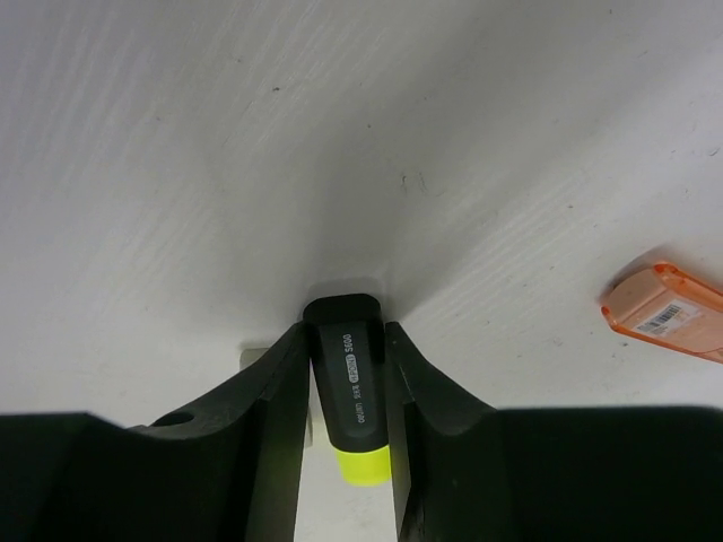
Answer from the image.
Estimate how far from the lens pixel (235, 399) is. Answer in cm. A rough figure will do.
Its depth is about 8 cm.
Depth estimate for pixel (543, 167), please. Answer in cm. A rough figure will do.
Around 12 cm.
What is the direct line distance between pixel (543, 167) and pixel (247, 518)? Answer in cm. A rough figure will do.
~10 cm
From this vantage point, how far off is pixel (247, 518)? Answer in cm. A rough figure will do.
It's 7 cm away.
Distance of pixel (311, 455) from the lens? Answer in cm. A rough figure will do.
Depth: 21 cm.
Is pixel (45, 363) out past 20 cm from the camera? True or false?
false
